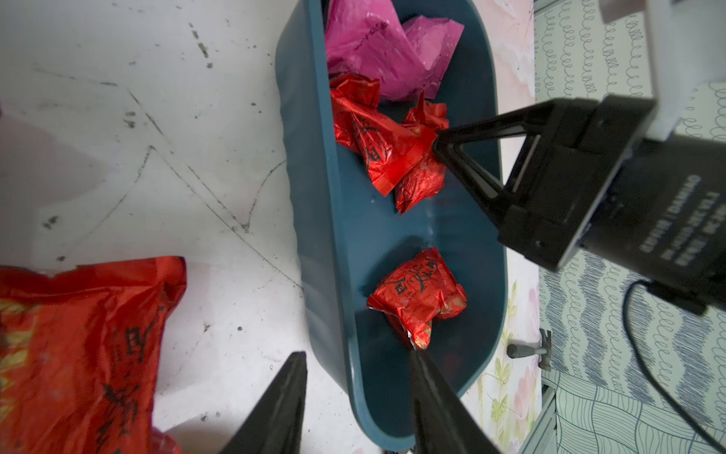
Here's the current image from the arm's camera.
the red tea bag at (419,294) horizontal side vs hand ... Right
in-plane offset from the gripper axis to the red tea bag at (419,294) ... 4.7 cm to the right, 4.6 cm down
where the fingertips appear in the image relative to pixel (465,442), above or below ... Above
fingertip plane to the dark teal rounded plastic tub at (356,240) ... 10.2 cm
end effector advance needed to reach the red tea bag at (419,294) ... 8.7 cm
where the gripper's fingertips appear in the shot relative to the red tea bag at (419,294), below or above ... Below
